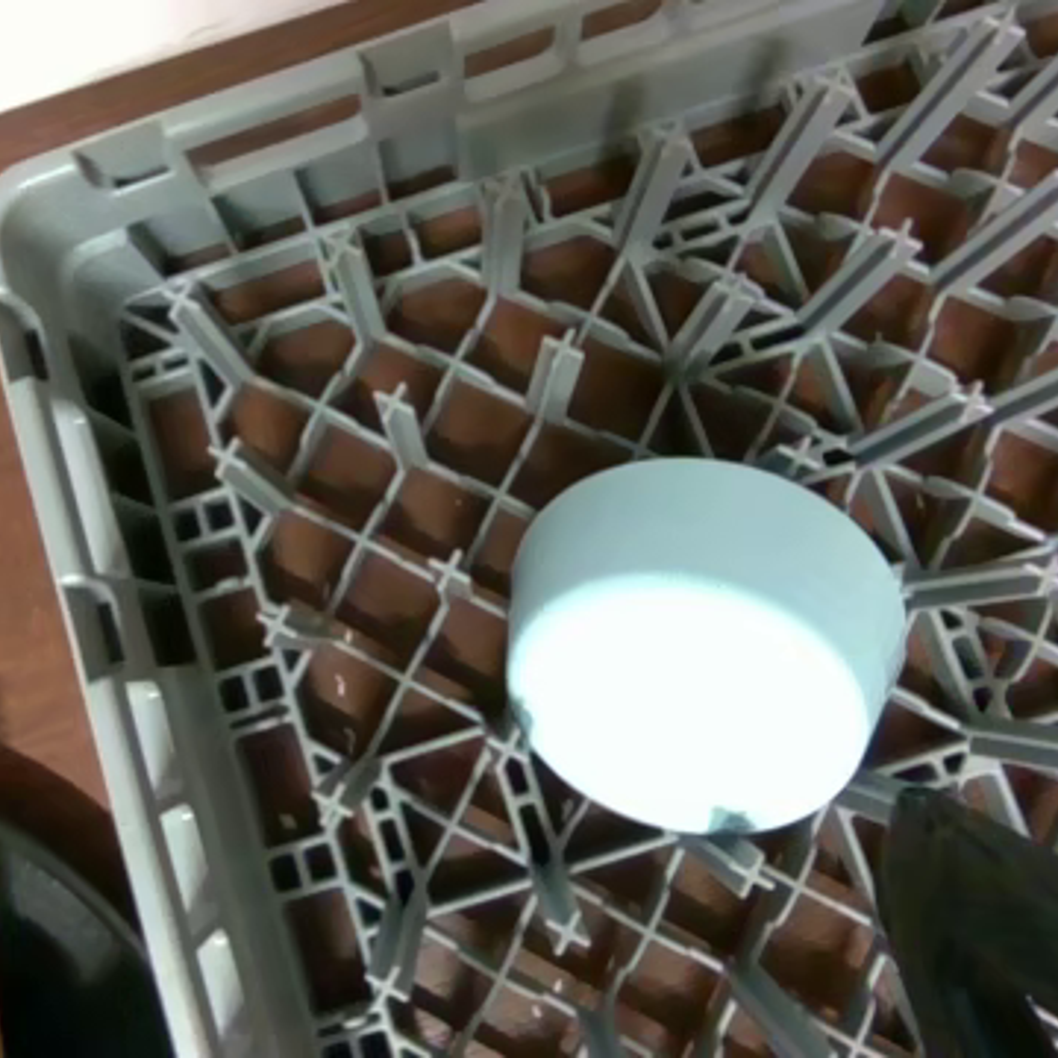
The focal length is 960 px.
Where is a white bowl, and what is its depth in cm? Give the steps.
Position in the image: (706, 621)
Edges: (509, 645), (900, 645)
Apparent span = 900 - 509 = 391 px
Real span ~ 10.5 cm
Depth = focal length * real span / apparent span = 960 * 10.5 / 391 = 25.8 cm
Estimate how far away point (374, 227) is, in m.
0.375
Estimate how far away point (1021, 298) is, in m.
0.345
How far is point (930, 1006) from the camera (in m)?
0.086
